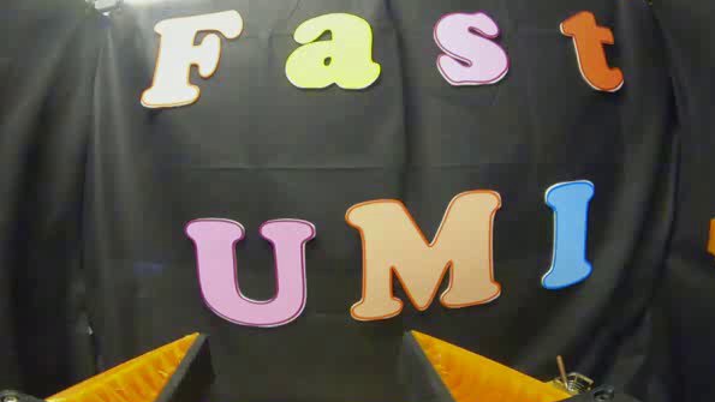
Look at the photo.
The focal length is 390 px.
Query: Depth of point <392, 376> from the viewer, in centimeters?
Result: It's about 84.6 cm away.
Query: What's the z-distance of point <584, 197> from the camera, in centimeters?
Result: It's roughly 84.4 cm from the lens.
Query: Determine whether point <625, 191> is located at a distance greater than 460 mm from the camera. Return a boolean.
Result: true
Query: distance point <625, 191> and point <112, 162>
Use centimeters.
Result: Somewhere around 137.1 cm.
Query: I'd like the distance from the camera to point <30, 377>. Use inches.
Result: Roughly 21.6 in from the viewpoint.
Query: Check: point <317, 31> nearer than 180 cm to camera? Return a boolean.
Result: true
